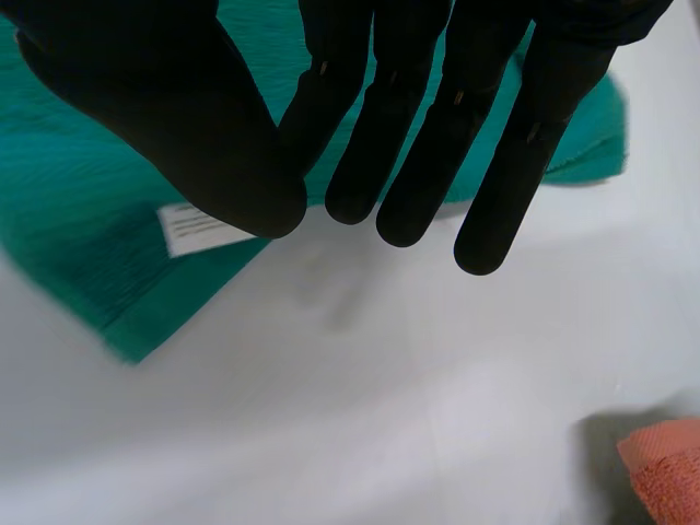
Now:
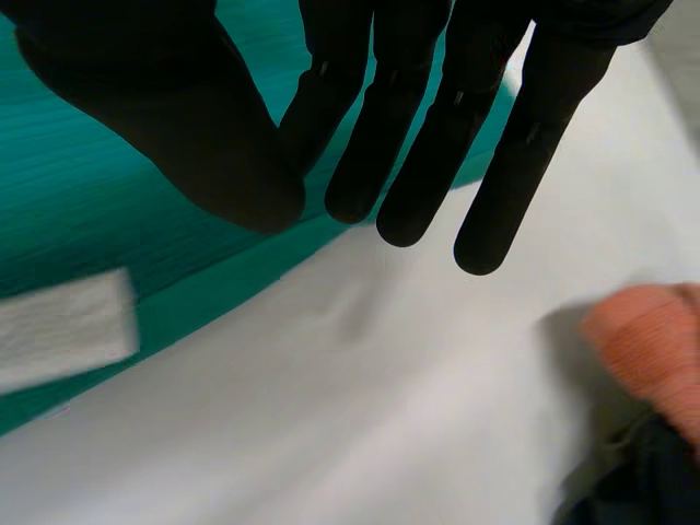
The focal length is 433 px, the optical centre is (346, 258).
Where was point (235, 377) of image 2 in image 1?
[314, 434]
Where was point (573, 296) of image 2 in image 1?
[615, 406]
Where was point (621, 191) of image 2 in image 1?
[684, 307]
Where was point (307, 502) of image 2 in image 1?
out of view
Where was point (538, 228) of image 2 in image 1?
[594, 334]
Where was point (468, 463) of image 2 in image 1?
out of view
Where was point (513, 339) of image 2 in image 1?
[550, 438]
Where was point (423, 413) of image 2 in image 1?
[458, 493]
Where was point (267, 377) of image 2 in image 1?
[338, 438]
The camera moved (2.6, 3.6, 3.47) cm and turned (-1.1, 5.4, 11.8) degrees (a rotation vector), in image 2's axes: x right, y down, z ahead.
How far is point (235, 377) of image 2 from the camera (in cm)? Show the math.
Same point in image 1: (314, 434)
Lens distortion: small
Corrected for the turn = (314, 434) rotated by (1.1, -5.4, -11.8) degrees = (309, 433)
Parallax in x = 309 - 235 = 74 px
Pixels from centre = 309 - 346 = -37 px
Depth = (focal length × move right - pixels from centre × move ahead) / parallax = (433 × 2.6 - (-37) × 3.47) / 74 = (1125.8 - (-128.39)) / 74 = 1254.19 / 74 = 16.9 cm
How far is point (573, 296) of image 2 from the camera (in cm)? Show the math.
Same point in image 1: (615, 406)
Lens distortion: small
Corrected for the turn = (615, 406) rotated by (1.1, -5.4, -11.8) degrees = (582, 339)
Parallax in y = 339 - 296 = 43 px
Pixels from centre = 339 - 258 = 81 px
Depth = (focal length × move down - pixels from centre × move ahead) / parallax = (433 × 3.6 - 81 × 3.47) / 43 = (1558.8 - 281.07) / 43 = 1277.73 / 43 = 29.7 cm
